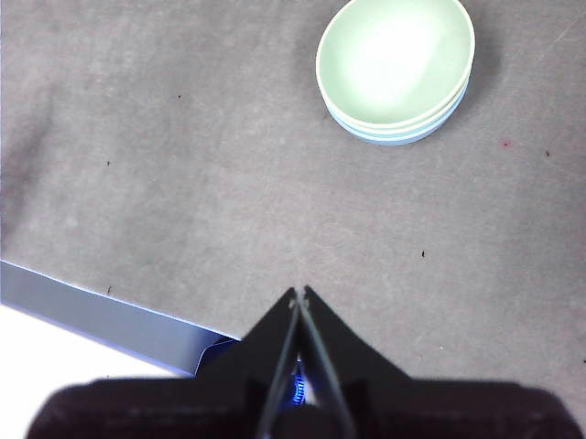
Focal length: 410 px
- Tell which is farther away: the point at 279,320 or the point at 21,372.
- the point at 21,372
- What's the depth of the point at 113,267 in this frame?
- 18.9 inches
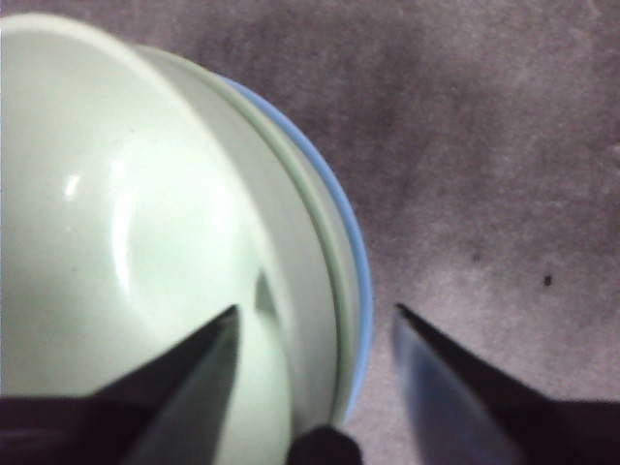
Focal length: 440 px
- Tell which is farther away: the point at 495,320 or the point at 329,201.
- the point at 495,320
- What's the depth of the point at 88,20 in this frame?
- 7.5 inches
